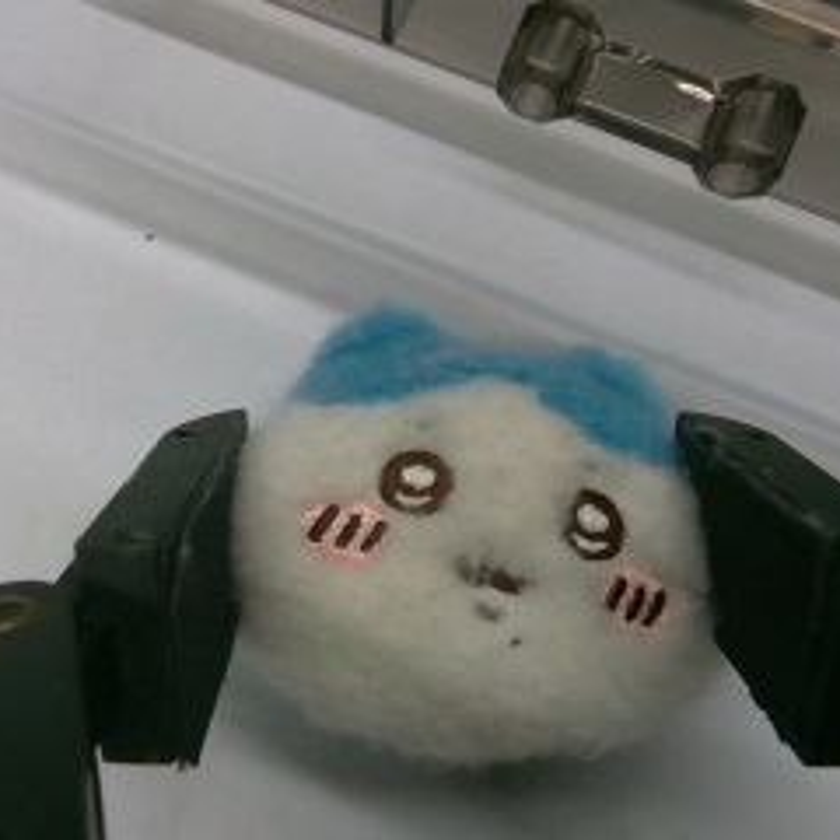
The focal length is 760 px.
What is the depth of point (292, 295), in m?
0.130
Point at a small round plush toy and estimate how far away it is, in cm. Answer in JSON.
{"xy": [474, 586], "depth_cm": 8.0}
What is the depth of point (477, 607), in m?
0.079
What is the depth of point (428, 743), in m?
0.080
